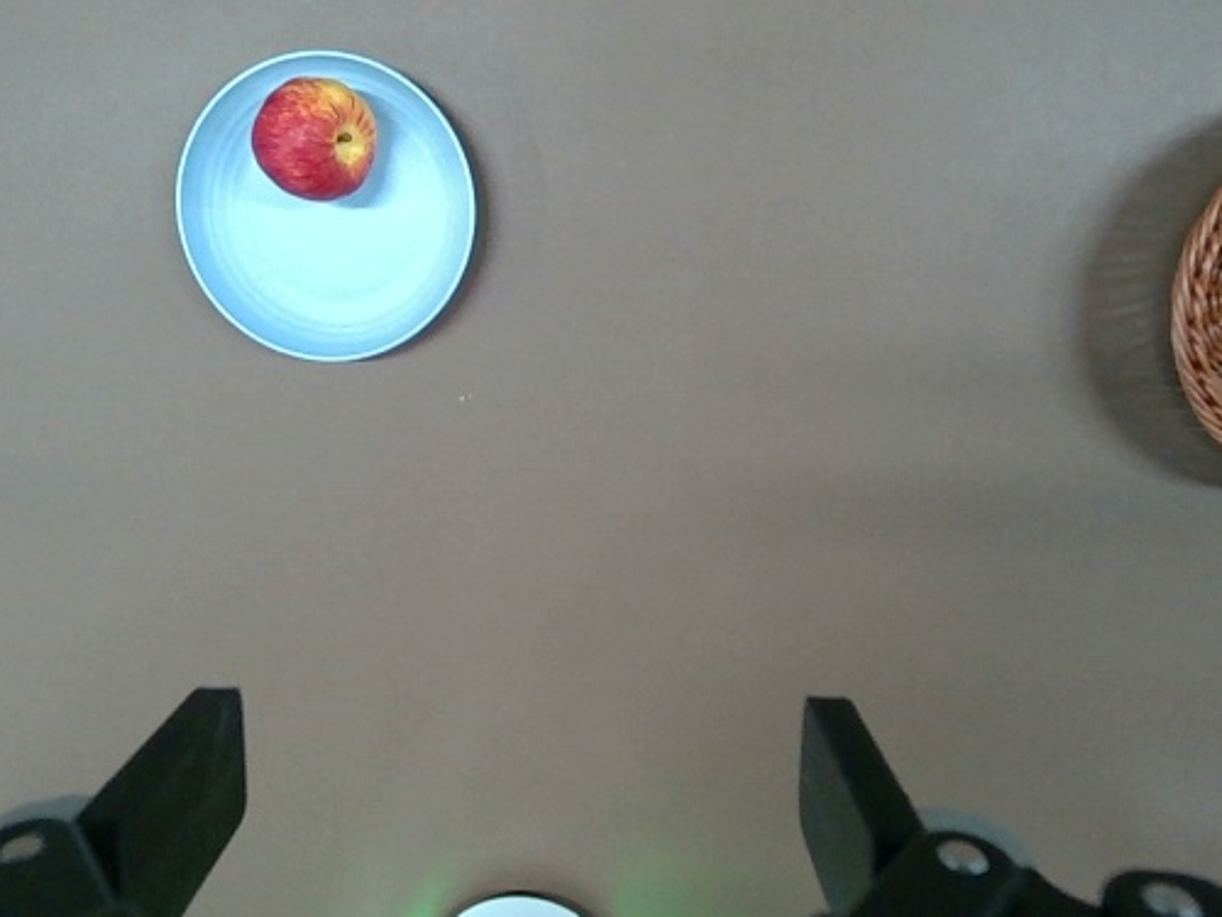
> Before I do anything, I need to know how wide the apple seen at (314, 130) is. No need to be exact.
Measured across, the apple seen at (314, 130) comes to 7 cm.
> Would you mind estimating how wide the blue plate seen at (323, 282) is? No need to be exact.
The physical width of the blue plate seen at (323, 282) comes out to 20 cm.
